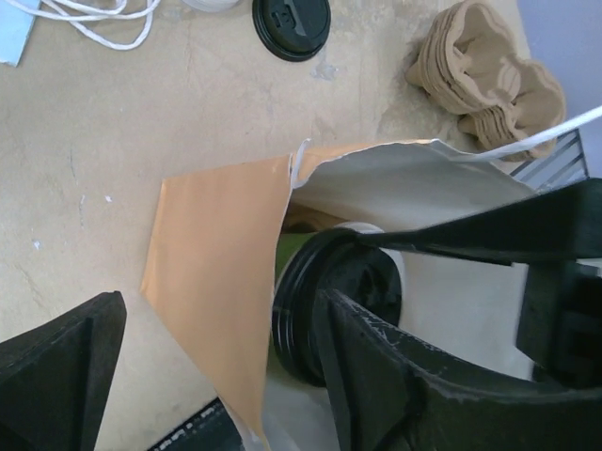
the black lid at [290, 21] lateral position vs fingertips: right 57 mm
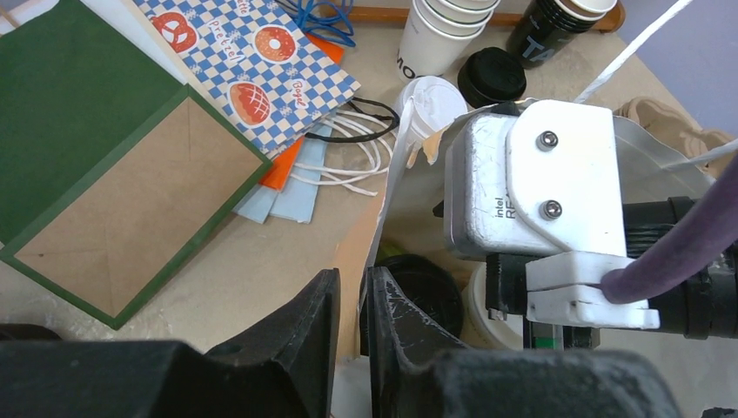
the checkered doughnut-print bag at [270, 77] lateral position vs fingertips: left 106 mm
